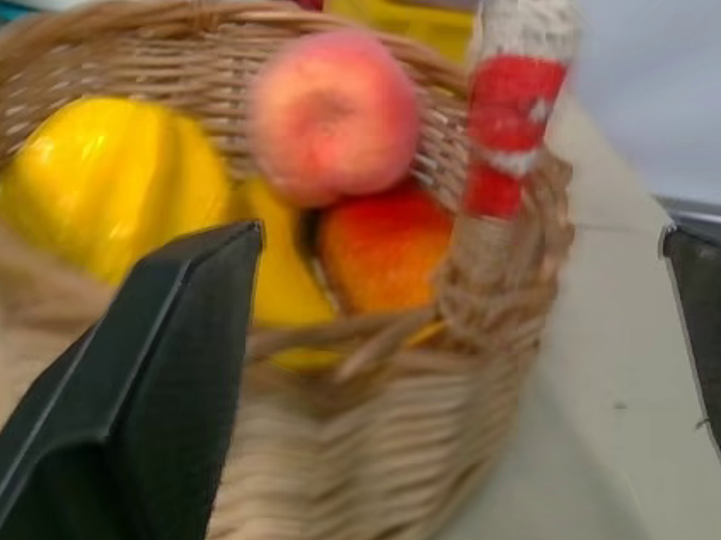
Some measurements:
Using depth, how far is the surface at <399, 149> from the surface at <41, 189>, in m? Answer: 0.125 metres
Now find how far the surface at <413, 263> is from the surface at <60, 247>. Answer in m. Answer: 0.112 metres
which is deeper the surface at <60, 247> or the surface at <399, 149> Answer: the surface at <399, 149>
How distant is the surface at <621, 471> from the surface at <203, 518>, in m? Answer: 0.218 metres
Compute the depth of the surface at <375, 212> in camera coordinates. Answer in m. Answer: 0.259 metres
